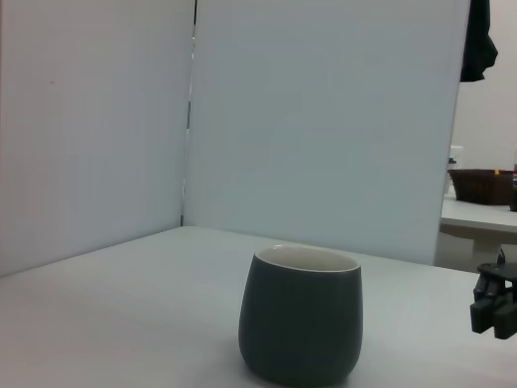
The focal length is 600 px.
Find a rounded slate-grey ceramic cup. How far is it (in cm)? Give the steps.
Pixel: (301, 314)
Edge pixels: (241, 312), (361, 322)
Span in pixels = sqrt((361 - 241)^2 + (322 - 312)^2) = 120 px
True span: about 8.8 cm
Depth = focal length * true span / span in pixels = 600 * 8.8 / 120 = 44.0 cm
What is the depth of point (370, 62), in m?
0.859
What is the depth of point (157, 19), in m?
0.857
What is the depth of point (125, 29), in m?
0.790
